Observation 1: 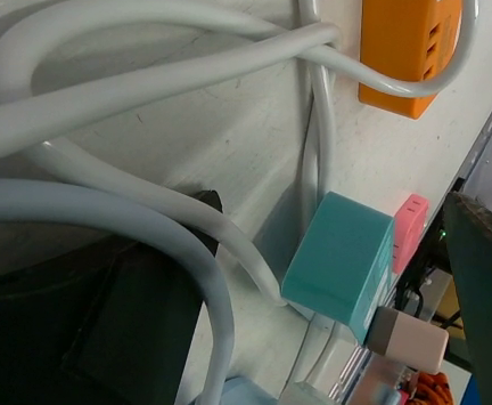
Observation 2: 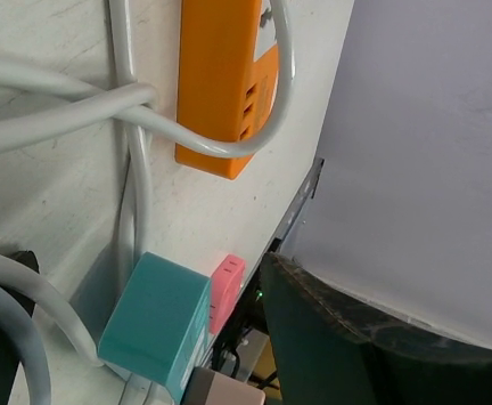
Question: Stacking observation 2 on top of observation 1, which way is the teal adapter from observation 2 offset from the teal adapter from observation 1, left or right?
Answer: Left.

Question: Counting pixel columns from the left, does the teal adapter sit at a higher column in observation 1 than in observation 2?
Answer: Yes.

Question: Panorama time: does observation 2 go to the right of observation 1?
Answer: Yes.

